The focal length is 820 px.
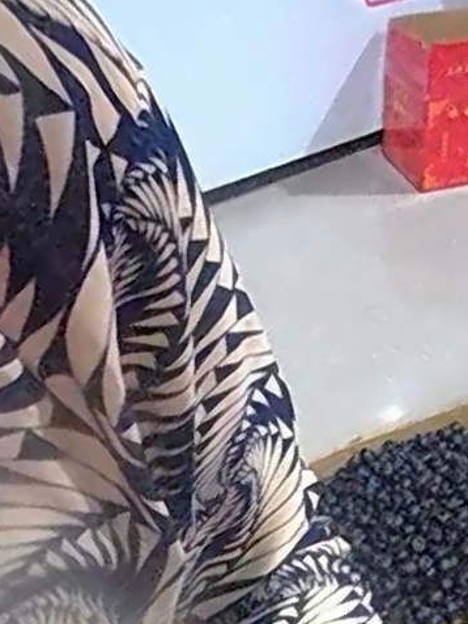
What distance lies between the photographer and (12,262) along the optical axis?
19.1 centimetres

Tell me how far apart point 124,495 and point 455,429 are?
684mm

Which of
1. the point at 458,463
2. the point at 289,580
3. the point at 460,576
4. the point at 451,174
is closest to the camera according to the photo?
the point at 289,580

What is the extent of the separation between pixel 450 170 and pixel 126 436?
5.212 ft

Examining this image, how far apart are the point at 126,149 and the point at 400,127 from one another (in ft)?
5.453

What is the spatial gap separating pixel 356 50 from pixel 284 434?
169.5cm

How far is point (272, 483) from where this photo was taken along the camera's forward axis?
12.26 inches

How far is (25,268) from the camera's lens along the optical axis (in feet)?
0.629

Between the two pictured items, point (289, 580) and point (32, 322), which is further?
point (289, 580)

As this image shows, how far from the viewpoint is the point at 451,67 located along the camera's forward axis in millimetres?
1625

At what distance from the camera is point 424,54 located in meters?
1.664

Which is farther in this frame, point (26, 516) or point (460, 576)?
point (460, 576)

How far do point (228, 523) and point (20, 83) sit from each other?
0.575ft

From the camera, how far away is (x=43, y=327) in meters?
0.198

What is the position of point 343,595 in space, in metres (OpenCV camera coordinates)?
(0.043, 0.113, 0.318)

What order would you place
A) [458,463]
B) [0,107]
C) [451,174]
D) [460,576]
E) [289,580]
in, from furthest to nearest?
[451,174], [458,463], [460,576], [289,580], [0,107]

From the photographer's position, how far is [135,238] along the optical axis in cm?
21.2

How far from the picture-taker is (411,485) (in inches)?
30.72

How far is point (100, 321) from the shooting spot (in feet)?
0.643

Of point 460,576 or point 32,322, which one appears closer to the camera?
point 32,322

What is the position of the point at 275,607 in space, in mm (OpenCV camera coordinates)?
(16, 116, 314)

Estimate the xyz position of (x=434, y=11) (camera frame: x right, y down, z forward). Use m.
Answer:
(0.419, -0.621, 1.743)

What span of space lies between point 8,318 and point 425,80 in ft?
5.306
